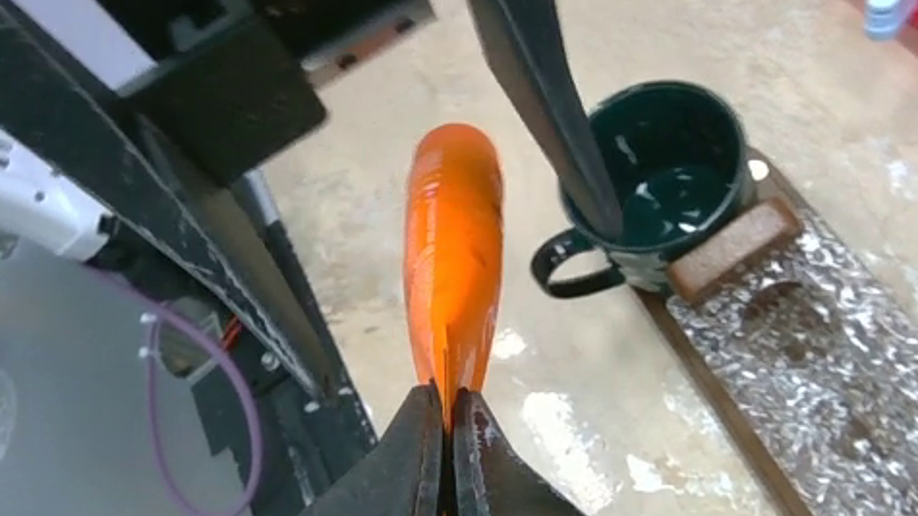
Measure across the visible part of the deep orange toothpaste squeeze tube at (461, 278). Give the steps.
True size: about 2.1 cm
Edges: (404, 278), (501, 278)
Apparent size = 501 - 404 = 97 px
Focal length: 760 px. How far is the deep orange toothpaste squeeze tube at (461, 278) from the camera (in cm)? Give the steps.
Depth = focal length * true size / apparent size = 760 * 2.1 / 97 = 16.5 cm
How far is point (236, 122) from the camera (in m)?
0.204
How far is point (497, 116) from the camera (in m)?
0.548
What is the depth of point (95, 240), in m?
0.469
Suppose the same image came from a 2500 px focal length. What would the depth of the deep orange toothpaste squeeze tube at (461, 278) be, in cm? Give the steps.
Depth = focal length * true size / apparent size = 2500 * 2.1 / 97 = 54.1 cm
